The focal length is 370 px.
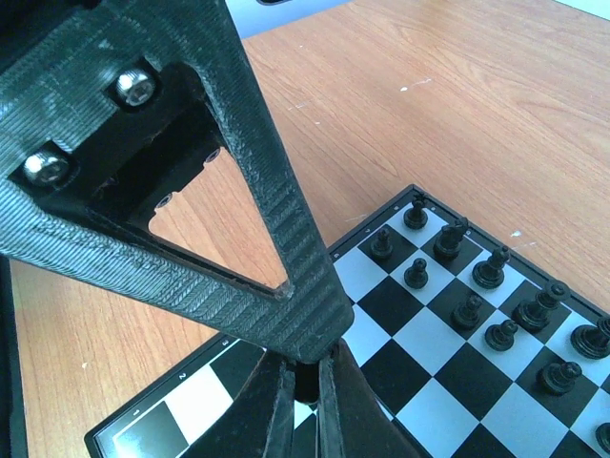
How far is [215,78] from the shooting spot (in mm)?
69

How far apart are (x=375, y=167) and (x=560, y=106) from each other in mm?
205

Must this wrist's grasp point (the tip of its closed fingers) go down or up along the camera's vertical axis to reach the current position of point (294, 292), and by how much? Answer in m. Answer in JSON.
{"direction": "up", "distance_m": 0.019}

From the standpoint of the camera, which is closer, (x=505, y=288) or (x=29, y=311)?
(x=505, y=288)

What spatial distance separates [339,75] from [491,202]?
9.16 inches

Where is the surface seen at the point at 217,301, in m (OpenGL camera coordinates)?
(-0.017, -0.015, -0.074)

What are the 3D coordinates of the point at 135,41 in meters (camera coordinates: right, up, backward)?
(-0.029, 0.032, -0.063)

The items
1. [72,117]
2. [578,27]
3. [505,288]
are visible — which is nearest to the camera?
[72,117]

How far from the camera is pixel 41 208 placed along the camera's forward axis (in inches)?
2.50

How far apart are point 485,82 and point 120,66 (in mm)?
431

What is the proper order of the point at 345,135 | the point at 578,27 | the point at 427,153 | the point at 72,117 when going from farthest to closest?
the point at 578,27, the point at 345,135, the point at 427,153, the point at 72,117

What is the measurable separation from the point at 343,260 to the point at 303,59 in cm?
30.6

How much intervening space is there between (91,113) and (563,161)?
37.5 centimetres

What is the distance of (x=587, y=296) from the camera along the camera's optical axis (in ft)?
0.82

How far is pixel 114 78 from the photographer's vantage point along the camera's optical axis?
2.49 inches

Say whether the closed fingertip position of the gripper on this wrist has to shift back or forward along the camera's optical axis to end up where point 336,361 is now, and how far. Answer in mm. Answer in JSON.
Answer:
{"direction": "back", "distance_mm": 20}

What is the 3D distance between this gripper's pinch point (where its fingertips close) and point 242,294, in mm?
31

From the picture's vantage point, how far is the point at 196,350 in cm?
23.8

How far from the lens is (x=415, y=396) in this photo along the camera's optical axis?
0.21m

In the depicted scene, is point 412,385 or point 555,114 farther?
point 555,114

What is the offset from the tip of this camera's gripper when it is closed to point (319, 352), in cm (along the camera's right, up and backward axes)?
(0.2, 0.6, 1.6)

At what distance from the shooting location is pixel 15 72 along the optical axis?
5.9 centimetres

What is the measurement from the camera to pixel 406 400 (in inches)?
8.20

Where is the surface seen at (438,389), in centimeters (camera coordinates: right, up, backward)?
(7.6, -9.2, -21.0)

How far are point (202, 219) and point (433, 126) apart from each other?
0.785ft

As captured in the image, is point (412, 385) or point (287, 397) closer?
point (287, 397)

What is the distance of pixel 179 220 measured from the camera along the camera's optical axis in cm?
32.4
